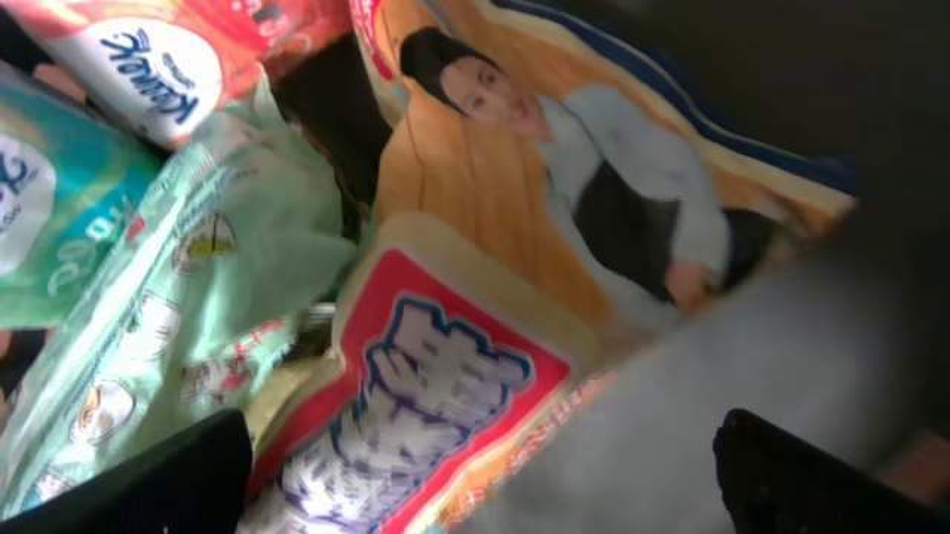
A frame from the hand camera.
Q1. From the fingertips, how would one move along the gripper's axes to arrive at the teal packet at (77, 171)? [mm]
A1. Looks like 85 mm to the left, 46 mm up and 30 mm forward.

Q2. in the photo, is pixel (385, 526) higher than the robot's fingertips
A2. No.

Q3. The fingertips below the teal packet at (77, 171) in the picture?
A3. Yes.

